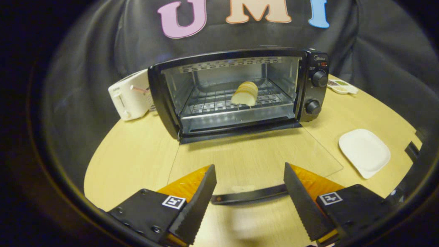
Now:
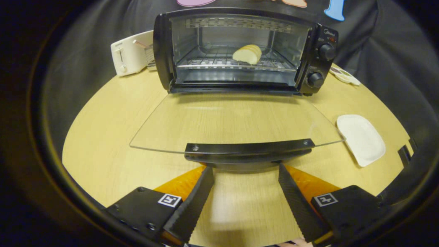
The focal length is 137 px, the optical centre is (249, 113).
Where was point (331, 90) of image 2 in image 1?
[331, 107]
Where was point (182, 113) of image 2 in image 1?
[195, 160]
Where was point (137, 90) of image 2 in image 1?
[146, 136]
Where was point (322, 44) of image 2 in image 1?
[314, 72]
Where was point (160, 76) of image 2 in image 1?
[166, 127]
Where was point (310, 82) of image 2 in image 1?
[309, 111]
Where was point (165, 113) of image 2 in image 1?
[180, 160]
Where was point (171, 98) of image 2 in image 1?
[182, 146]
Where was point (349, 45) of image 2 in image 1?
[340, 51]
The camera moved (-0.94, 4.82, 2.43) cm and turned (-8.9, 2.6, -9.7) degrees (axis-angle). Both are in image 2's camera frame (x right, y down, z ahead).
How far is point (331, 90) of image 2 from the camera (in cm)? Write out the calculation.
In image 1: (331, 107)
Lens distortion: too large to triangulate
Depth by eye ≈ 38.8 cm
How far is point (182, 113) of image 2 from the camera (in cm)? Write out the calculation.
In image 1: (195, 160)
Lens distortion: too large to triangulate
Depth by eye ≈ 23.7 cm
